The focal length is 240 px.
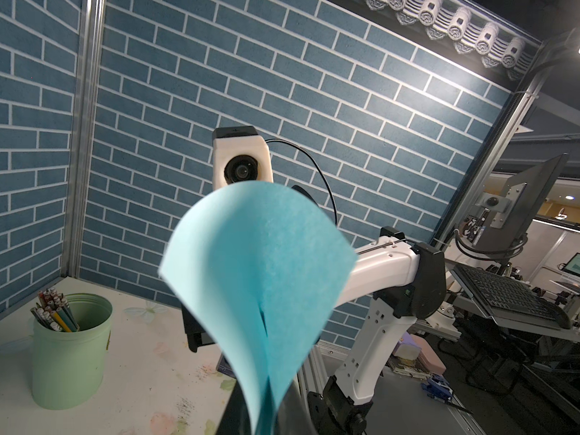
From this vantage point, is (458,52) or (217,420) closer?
(217,420)

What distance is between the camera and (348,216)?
0.718m

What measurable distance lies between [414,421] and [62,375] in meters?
0.827

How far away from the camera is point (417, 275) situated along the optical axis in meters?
0.381

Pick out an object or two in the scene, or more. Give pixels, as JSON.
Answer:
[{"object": "paper", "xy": [260, 263]}]

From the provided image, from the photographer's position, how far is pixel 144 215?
0.650 metres

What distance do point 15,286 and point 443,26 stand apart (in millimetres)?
1136

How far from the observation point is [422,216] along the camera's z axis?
0.744 meters

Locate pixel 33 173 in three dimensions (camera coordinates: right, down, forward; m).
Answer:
(-0.561, -0.091, 0.479)

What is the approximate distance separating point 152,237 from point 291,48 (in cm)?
58.9

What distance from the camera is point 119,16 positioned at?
53.9 centimetres

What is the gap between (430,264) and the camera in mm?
376

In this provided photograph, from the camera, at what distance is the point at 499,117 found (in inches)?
27.24

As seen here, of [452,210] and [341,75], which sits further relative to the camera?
[452,210]

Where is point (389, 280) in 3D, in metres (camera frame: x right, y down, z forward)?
(0.139, 0.085, 0.359)

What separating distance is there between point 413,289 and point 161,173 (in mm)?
623

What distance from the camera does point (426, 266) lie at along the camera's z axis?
375 millimetres

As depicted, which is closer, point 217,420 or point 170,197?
point 217,420
